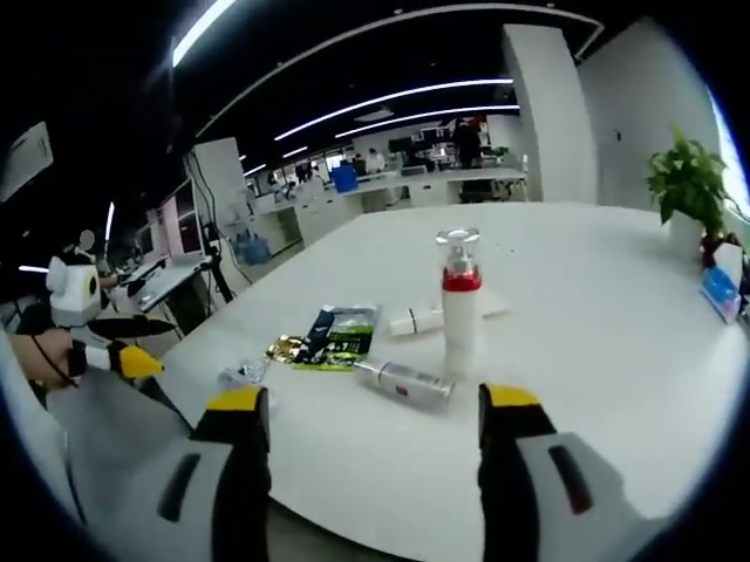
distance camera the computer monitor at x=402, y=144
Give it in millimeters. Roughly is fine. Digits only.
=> 4656
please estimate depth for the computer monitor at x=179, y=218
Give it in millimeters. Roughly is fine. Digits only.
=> 585
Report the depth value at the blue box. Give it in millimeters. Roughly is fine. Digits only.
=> 2848
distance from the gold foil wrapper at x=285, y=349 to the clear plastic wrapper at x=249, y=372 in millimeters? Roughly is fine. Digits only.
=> 75
